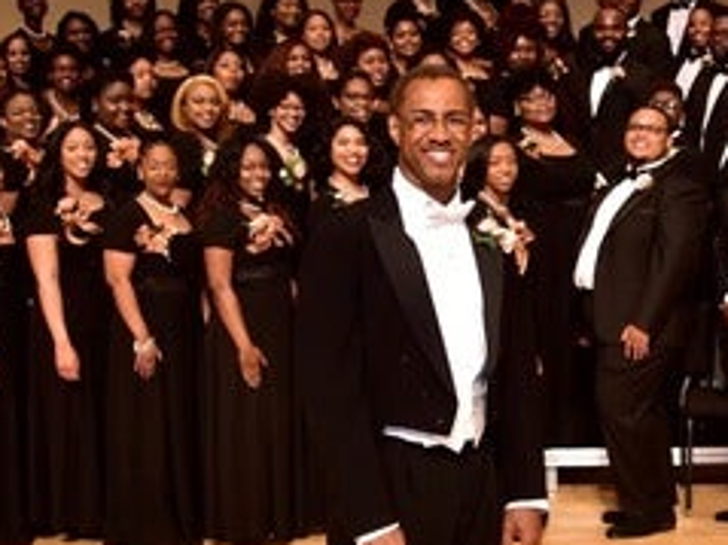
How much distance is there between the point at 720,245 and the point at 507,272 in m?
3.69

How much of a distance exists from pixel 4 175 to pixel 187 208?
2.36ft

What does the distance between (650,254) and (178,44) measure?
9.30 ft

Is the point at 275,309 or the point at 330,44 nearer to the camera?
the point at 275,309

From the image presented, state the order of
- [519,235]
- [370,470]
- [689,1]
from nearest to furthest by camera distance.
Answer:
[370,470], [519,235], [689,1]

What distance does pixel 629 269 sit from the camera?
7284mm

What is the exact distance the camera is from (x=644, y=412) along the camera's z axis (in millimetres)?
7284

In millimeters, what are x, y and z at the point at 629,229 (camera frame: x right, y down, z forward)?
(960, -155, 7283)

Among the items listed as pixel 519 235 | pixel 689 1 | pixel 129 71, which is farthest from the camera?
pixel 689 1

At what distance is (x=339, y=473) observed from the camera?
12.4 feet

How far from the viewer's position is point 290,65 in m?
8.15

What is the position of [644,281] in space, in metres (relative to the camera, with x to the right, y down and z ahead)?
(1.02, 0.03, 7.28)

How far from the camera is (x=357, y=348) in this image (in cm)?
382

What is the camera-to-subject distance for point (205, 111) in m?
7.48

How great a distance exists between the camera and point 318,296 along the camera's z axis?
151 inches

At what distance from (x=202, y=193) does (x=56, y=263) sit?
568 mm

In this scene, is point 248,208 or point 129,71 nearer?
point 248,208

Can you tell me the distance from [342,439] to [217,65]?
475cm

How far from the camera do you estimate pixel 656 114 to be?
288 inches

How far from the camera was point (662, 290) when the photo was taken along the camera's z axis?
7218 millimetres

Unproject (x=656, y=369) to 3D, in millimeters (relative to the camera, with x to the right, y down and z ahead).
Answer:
(1058, 354, 7267)

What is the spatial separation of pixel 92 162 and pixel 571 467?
2301 mm

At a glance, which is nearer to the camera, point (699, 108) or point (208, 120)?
point (208, 120)
